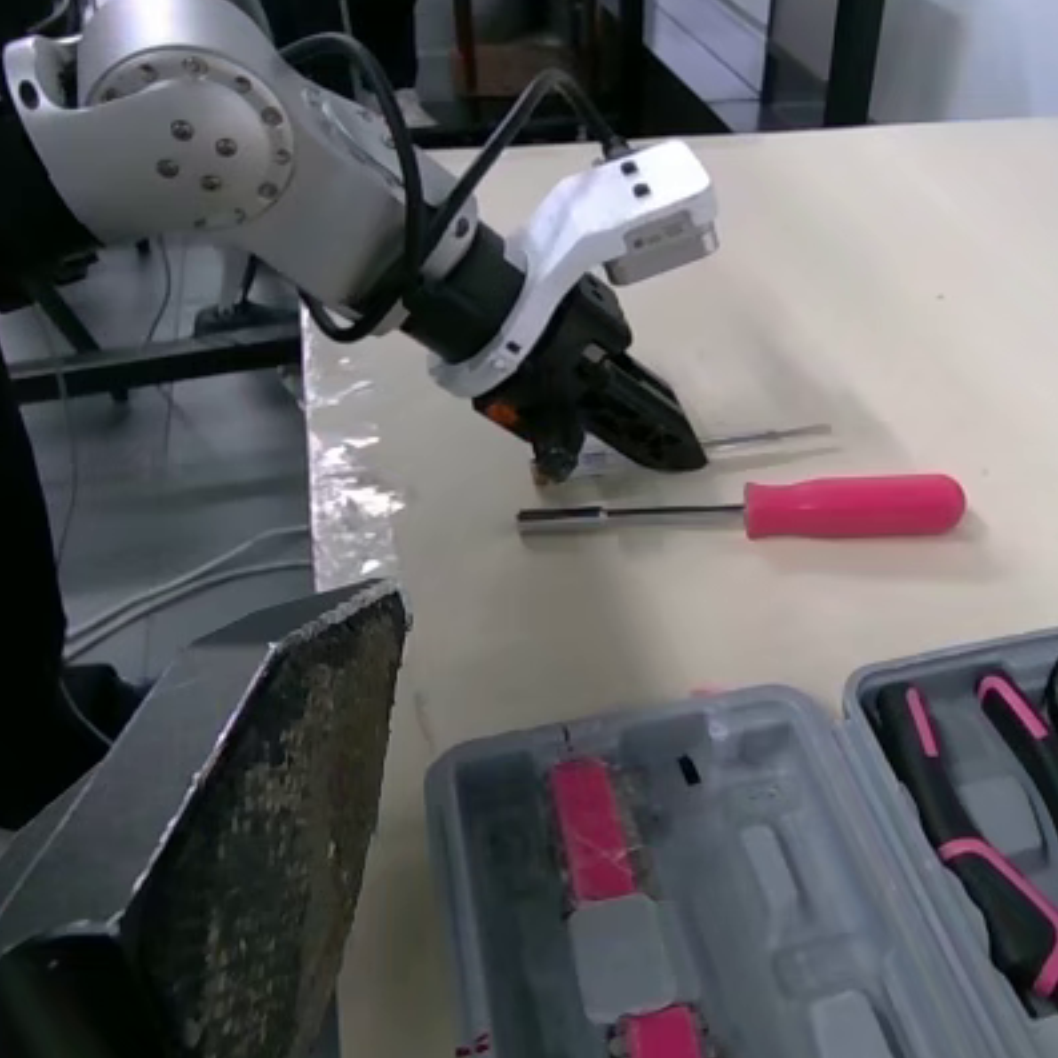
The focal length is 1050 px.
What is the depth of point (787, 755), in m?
0.305
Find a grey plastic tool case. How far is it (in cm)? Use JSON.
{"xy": [886, 1056], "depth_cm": 24.2}
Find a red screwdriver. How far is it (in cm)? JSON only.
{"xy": [896, 502], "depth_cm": 38.8}
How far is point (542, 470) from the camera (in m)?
0.413
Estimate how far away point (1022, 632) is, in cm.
36.5
